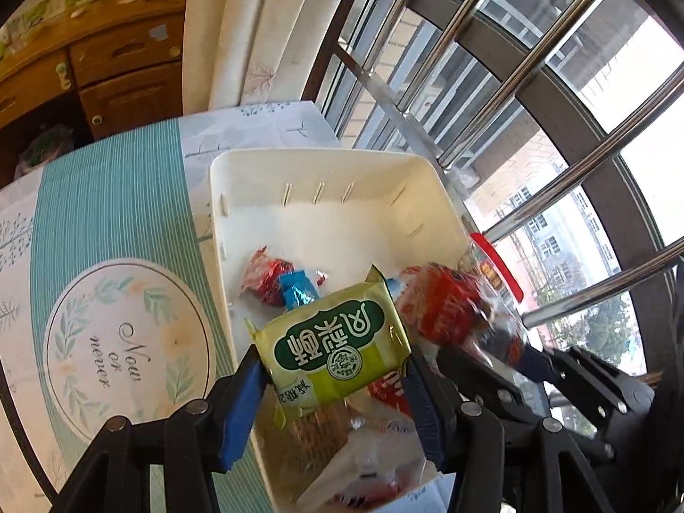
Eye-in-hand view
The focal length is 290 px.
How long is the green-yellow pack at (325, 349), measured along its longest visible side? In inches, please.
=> 2.1 inches.
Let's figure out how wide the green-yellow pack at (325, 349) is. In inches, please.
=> 1.5 inches.
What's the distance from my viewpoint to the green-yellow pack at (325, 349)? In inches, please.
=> 4.2 inches.
